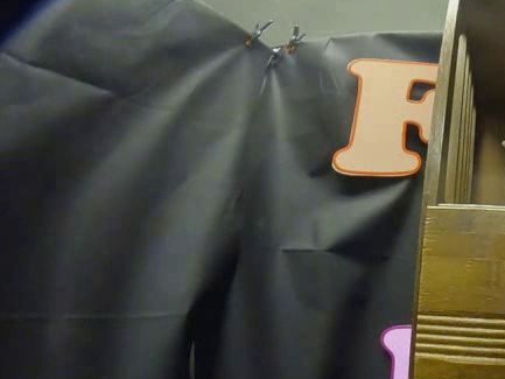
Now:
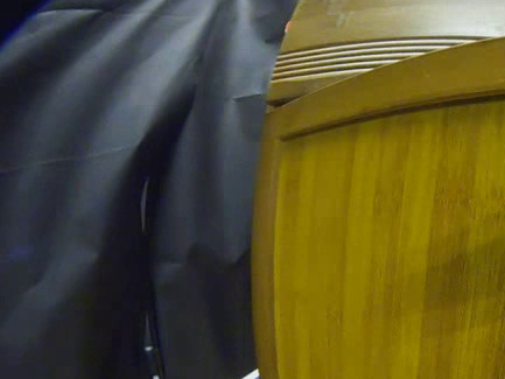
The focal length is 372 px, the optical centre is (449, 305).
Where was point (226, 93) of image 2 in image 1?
[273, 242]
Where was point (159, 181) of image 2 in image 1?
[208, 344]
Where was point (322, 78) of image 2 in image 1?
[486, 365]
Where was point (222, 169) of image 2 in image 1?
[279, 337]
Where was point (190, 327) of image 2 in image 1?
out of view
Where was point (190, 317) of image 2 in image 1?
out of view
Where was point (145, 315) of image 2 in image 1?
out of view
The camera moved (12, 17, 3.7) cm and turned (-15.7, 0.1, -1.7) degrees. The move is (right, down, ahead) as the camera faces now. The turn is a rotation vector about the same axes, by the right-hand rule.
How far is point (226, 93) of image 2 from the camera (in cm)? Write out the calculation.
Match in image 1: (273, 242)
Lens distortion: too large to triangulate
Depth ≈ 49.9 cm
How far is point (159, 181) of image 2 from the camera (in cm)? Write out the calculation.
Match in image 1: (208, 344)
Lens distortion: too large to triangulate
Depth ≈ 47.8 cm
